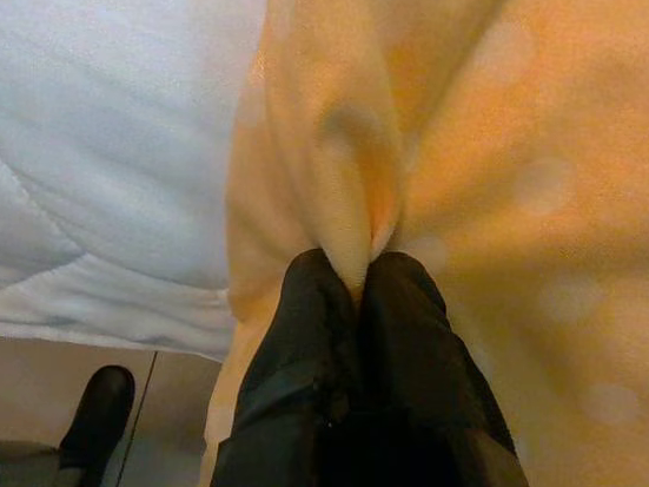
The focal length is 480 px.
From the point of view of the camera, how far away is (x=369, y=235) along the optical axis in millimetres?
81

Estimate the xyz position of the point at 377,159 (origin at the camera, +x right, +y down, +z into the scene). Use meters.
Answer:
(0.009, -0.014, 0.079)

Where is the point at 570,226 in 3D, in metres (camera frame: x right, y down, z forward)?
(0.045, -0.003, 0.087)

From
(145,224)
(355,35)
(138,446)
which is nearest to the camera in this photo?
(355,35)

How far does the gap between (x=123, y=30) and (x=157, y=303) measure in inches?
3.65

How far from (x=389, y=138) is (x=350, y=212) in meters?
0.014

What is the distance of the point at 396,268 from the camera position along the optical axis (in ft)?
0.263

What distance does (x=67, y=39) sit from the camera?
101 millimetres

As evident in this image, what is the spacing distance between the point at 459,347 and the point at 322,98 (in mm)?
42

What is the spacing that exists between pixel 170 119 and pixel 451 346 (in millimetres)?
78

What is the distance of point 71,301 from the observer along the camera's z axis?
0.165 meters

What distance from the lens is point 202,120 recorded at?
0.104m

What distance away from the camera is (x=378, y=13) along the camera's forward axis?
0.242ft

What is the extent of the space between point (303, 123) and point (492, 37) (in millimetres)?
36

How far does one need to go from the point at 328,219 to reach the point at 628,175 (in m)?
0.053

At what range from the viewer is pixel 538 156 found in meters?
0.085

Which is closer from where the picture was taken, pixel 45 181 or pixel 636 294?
pixel 636 294

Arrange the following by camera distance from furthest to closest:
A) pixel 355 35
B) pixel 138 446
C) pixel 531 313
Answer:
pixel 138 446 > pixel 531 313 > pixel 355 35

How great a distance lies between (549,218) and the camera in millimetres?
87

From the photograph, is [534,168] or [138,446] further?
[138,446]

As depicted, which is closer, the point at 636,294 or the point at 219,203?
the point at 636,294

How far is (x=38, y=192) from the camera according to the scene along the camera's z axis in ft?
0.422

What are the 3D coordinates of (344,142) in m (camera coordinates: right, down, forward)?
(0.003, -0.016, 0.075)
